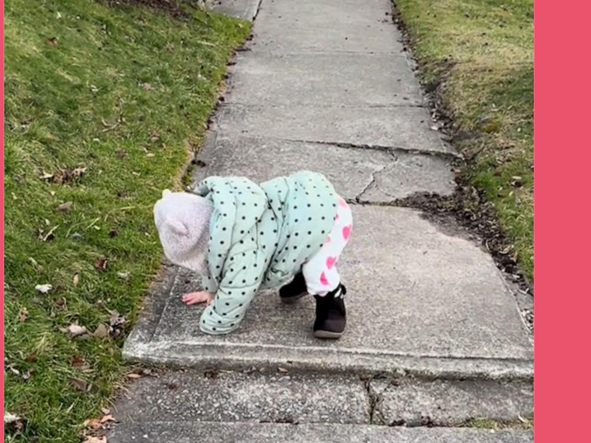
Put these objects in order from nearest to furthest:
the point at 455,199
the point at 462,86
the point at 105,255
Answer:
the point at 105,255 < the point at 455,199 < the point at 462,86

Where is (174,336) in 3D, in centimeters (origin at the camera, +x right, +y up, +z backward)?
(-46, -44, -316)

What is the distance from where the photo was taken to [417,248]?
155 inches

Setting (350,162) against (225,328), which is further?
(350,162)

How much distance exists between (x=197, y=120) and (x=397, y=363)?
294 cm

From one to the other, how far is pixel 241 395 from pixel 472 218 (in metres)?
1.93

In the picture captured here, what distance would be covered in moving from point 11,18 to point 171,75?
3.86 feet

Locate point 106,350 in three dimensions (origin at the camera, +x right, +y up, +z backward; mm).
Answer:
(-704, -481, -3081)

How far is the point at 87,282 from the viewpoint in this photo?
3445 millimetres

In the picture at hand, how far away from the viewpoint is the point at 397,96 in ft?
21.0

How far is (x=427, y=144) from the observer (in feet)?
17.7

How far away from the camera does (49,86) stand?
5040mm

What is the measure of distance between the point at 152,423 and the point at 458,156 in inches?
120

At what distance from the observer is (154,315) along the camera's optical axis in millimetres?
3322

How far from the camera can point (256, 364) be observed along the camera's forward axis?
3.05 metres

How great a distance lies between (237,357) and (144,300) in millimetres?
581

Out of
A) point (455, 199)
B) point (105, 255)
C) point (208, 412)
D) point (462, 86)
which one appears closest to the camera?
point (208, 412)

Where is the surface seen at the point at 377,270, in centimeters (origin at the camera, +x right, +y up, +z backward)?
(36, -22, -370)

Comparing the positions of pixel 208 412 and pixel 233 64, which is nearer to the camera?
pixel 208 412

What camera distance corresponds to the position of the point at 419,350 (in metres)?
3.12

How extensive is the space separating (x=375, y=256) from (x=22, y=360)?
1.65m

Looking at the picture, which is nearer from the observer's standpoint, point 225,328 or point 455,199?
point 225,328

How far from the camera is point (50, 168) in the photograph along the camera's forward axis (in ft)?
14.0
